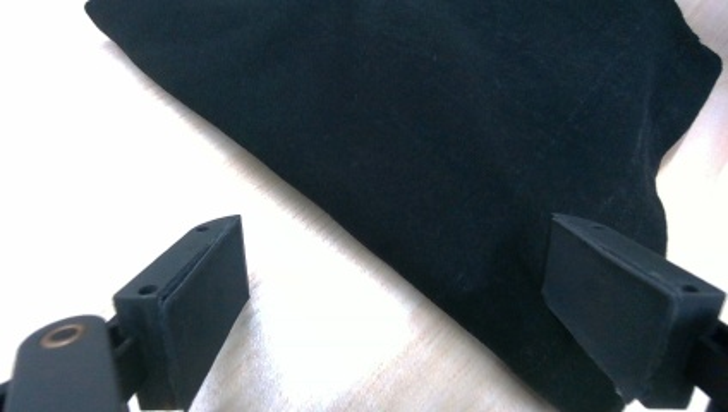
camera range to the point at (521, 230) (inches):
4.5
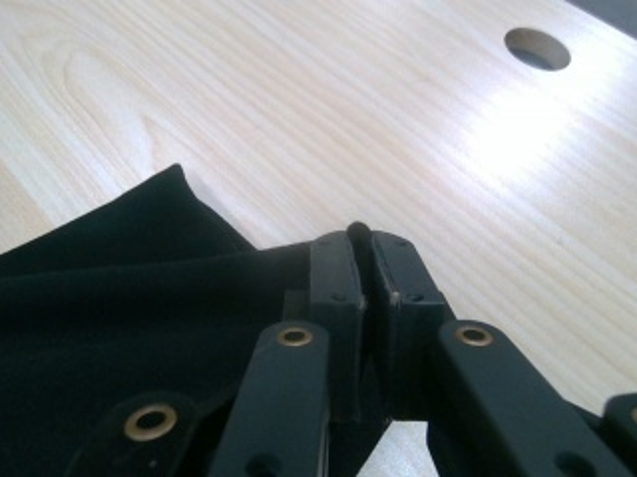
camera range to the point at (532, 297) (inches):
8.3
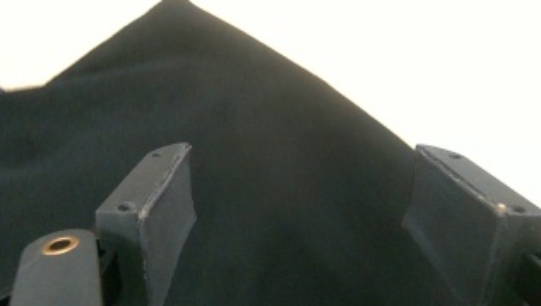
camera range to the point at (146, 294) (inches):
2.9
